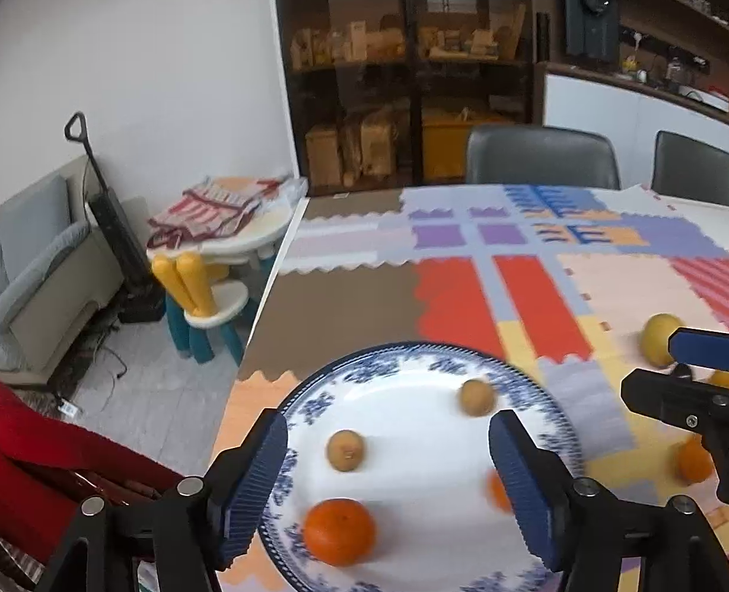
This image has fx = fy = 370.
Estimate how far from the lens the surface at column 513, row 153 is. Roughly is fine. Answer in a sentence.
Its depth is about 63 cm.
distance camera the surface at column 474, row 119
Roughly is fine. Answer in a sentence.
The depth is 112 cm.
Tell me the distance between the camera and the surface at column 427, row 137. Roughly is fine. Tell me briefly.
112 cm or so.
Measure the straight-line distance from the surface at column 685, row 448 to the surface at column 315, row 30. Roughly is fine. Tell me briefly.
roughly 143 cm
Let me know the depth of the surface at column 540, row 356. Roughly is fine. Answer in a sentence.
The surface at column 540, row 356 sits about 28 cm away.
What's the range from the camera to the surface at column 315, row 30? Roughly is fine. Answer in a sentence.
The camera is 104 cm from the surface at column 315, row 30.
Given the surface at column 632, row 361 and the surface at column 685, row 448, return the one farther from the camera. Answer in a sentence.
The surface at column 632, row 361 is more distant.
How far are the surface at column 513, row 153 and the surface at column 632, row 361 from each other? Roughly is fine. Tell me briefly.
Just about 50 cm.
